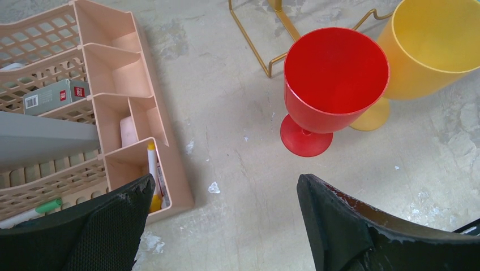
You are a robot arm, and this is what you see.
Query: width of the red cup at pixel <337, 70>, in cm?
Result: I'd say 7.9 cm.
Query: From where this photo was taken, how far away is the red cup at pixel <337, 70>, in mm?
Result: It's about 245 mm away.
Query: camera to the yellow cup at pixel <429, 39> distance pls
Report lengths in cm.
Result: Looks like 24.7 cm.
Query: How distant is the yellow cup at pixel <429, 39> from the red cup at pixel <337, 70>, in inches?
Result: Estimated: 4.0 in.
